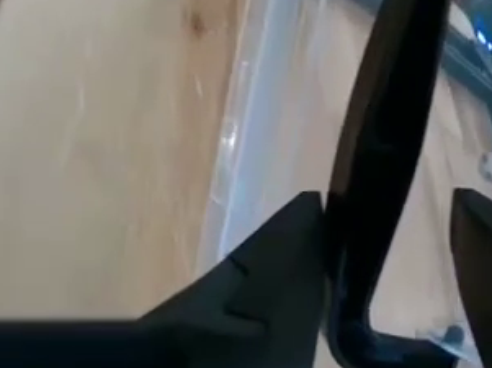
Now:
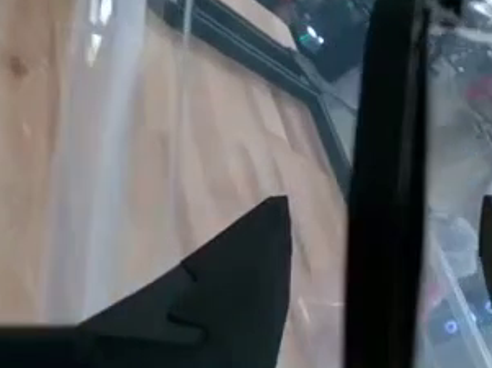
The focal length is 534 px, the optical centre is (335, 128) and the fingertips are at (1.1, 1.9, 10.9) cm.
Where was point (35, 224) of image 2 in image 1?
[196, 197]
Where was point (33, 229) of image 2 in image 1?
[194, 202]
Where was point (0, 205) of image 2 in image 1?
[164, 164]
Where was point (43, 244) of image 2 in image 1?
[198, 216]
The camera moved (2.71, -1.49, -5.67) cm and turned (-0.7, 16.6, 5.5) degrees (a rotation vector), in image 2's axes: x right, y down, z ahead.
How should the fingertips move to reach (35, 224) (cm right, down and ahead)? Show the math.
Same point in image 1: (196, 197)
Lens distortion: small, but the parallax is too slight for a reliable depth
Depth ≈ 29.9 cm
Right of the camera ≈ -17.0 cm
Down from the camera ≈ 5.5 cm
From the fingertips = (right, down, depth) - fingertips = (-17.0, 5.5, 29.9) - (1.1, 1.9, 10.9) = (-18.1, 3.6, 19.0) cm
Would closing now pinch that exact spot? no
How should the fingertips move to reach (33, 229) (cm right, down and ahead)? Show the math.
Same point in image 1: (194, 202)
Lens distortion: small, but the parallax is too slight for a reliable depth
Depth ≈ 29.7 cm
Right of the camera ≈ -17.0 cm
Down from the camera ≈ 5.7 cm
From the fingertips = (right, down, depth) - fingertips = (-17.0, 5.7, 29.7) - (1.1, 1.9, 10.9) = (-18.1, 3.8, 18.8) cm
Would closing now pinch that exact spot? no
